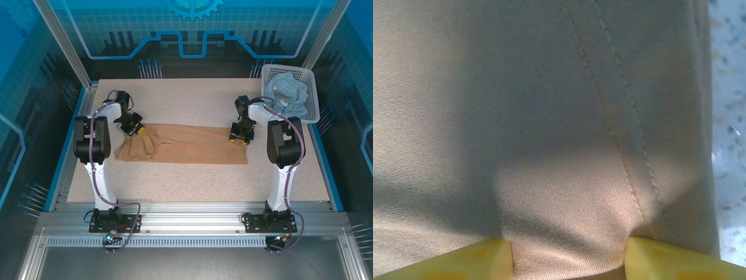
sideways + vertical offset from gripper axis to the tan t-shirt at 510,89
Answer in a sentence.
Translate 1.4 centimeters to the left and 5.2 centimeters up.
